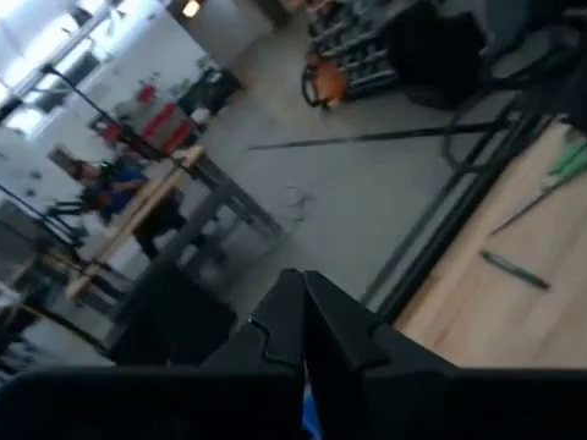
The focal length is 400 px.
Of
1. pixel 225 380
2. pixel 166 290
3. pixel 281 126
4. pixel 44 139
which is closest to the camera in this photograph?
pixel 225 380

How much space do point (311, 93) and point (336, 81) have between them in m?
0.407

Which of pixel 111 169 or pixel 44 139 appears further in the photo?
pixel 44 139

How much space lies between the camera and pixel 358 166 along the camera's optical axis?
109.06 inches

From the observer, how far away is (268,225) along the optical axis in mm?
2989

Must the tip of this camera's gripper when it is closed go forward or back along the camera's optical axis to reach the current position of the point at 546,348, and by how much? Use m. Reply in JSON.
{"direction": "forward", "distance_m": 0.251}

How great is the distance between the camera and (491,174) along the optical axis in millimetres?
545

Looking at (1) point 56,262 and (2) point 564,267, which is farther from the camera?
(1) point 56,262

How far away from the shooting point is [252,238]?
3133mm

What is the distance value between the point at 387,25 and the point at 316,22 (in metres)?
1.180

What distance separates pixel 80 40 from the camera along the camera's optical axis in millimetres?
3870

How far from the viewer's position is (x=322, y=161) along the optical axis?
325.2 cm

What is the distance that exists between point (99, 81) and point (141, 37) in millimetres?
677

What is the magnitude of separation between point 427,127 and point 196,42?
10.160 feet

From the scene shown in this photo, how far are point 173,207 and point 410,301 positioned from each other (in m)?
2.341

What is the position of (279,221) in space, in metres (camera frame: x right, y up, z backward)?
(-0.112, -0.014, -3.027)

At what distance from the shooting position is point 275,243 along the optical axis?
2819mm

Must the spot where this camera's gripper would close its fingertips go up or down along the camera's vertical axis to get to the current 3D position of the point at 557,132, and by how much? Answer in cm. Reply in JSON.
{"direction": "up", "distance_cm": 13.3}

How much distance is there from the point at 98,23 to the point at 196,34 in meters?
1.033

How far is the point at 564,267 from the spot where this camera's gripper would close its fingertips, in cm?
39.4

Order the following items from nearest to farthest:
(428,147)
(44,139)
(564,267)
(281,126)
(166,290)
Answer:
1. (564,267)
2. (166,290)
3. (428,147)
4. (44,139)
5. (281,126)

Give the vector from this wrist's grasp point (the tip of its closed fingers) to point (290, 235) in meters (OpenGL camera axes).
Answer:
(-0.029, -0.086, -2.643)

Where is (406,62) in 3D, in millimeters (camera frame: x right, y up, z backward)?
(673, 941, -2414)

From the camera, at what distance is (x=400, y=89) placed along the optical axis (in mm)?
3162

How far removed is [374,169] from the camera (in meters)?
2.613

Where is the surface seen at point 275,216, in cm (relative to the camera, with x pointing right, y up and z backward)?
(-14.5, 2.4, -312.3)

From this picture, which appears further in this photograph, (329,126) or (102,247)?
(329,126)
